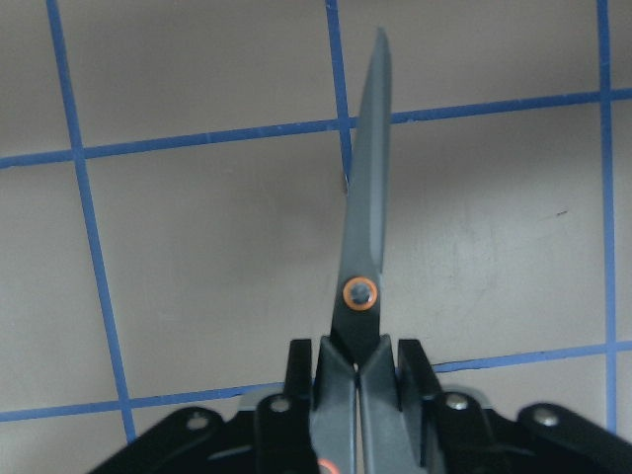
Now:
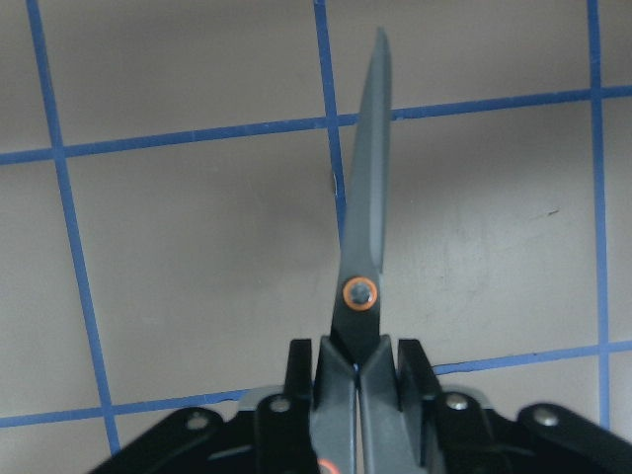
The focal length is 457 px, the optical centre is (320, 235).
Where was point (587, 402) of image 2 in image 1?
[593, 400]
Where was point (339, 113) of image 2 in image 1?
[350, 115]
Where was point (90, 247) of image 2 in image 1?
[108, 245]
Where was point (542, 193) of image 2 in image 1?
[551, 193]
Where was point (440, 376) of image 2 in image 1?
[447, 374]
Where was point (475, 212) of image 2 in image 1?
[484, 213]
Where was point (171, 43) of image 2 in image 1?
[187, 48]
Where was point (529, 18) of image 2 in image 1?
[539, 21]
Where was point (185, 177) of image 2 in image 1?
[200, 177]
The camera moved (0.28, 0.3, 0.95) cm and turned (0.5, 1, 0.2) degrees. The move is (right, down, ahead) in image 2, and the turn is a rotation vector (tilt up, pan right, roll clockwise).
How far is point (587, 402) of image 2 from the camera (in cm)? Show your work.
In image 1: (593, 400)
Lens distortion: small
With the camera's turn undone = (593, 400) rotated by (-0.5, -1, -0.2) degrees = (584, 402)
Shift in x = 584 − 587 = -3 px, too small to triangulate
Depth ≈ 44.3 cm
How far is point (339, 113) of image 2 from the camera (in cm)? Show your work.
In image 1: (350, 115)
Lens distortion: small
With the camera's turn undone = (350, 115) rotated by (-0.5, -1, -0.2) degrees = (342, 119)
Shift in y = 119 − 113 = 6 px, too small to triangulate
Depth ≈ 40.5 cm
